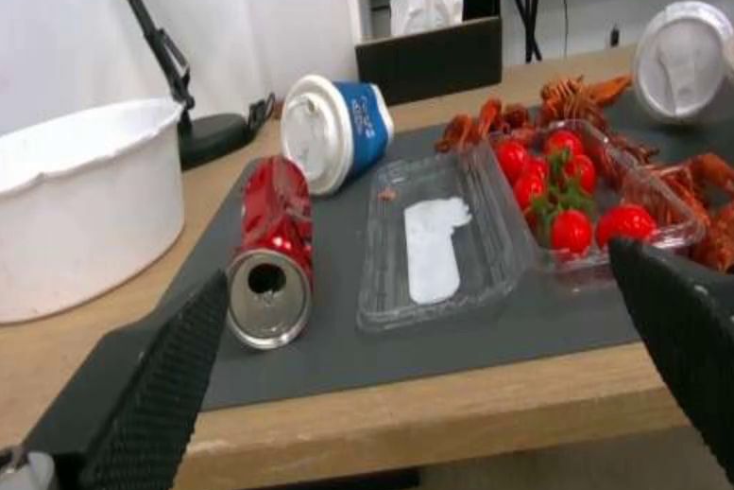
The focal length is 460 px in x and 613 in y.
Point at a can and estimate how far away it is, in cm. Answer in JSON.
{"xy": [271, 269], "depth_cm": 29.2}
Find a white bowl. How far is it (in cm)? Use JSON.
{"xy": [44, 215], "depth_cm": 35.1}
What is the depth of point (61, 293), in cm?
38.2
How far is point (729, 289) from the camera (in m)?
0.083
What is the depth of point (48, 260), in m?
0.367
